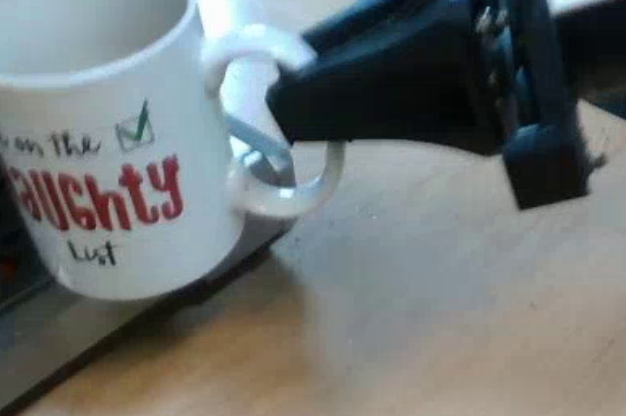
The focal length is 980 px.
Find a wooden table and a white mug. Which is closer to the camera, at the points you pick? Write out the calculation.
Wooden table: at (464, 376), depth ≈ 47.3 cm
White mug: at (94, 133), depth ≈ 30.0 cm
Comparison: 30.0 < 47.3
Answer: white mug
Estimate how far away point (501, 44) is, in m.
0.278
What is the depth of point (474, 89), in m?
0.282
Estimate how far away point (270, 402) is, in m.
0.444
